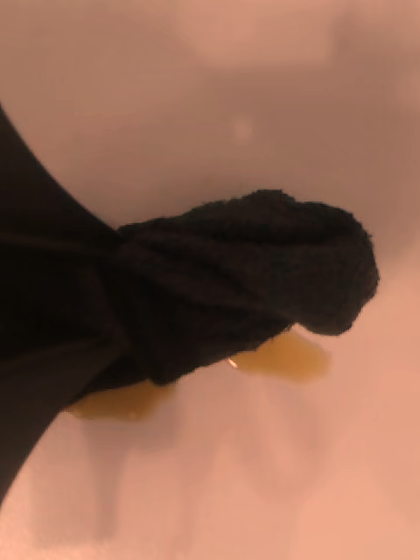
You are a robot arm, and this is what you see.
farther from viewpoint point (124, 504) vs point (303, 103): Point (303, 103)
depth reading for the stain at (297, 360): 13.7 centimetres
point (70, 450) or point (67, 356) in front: Point (67, 356)
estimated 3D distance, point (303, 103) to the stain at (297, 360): 8.3 centimetres
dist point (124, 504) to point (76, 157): 10.4 centimetres
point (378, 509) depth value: 13.3 centimetres
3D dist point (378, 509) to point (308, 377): 4.3 centimetres
